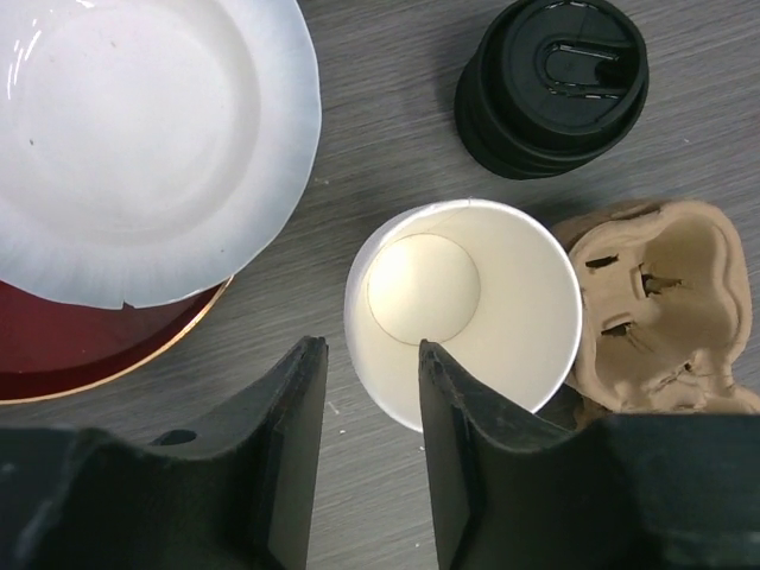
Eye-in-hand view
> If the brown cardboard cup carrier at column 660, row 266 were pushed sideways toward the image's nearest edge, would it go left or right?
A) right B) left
A
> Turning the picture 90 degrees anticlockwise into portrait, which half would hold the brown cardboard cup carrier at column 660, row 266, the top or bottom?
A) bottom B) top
B
